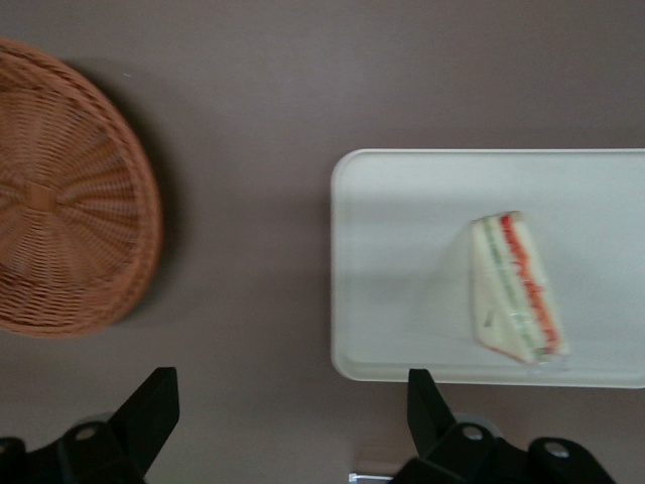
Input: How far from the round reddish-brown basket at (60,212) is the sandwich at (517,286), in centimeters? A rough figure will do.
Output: 47 centimeters
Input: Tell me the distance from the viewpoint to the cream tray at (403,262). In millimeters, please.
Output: 422 millimeters
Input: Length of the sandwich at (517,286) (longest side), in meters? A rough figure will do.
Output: 0.15 meters
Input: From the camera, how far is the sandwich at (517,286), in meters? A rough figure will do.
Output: 0.35 meters
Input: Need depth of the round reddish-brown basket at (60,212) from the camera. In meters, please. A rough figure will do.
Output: 0.42 meters
